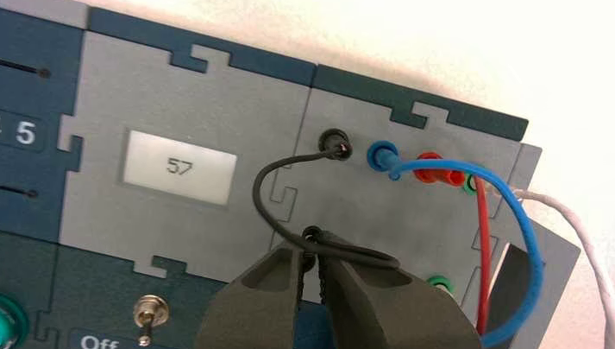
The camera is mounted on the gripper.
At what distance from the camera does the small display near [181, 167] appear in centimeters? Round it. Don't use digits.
seventeen centimetres
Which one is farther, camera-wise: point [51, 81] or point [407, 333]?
point [51, 81]
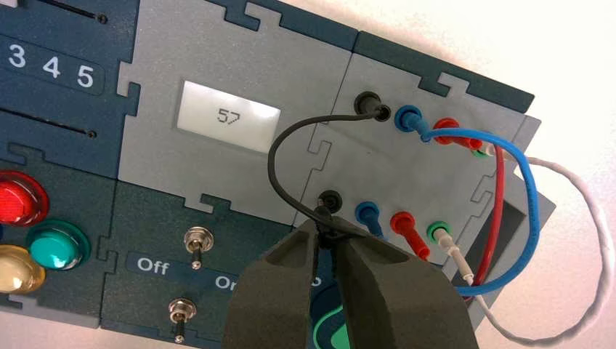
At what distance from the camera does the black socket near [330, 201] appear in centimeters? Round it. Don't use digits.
seventeen centimetres
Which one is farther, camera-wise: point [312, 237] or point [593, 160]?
point [593, 160]
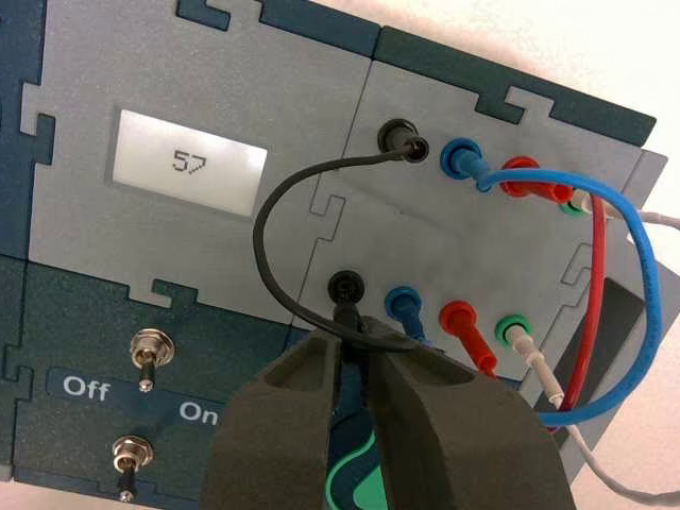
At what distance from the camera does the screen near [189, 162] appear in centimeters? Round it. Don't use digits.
fifteen centimetres
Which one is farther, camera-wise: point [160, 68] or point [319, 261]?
point [319, 261]
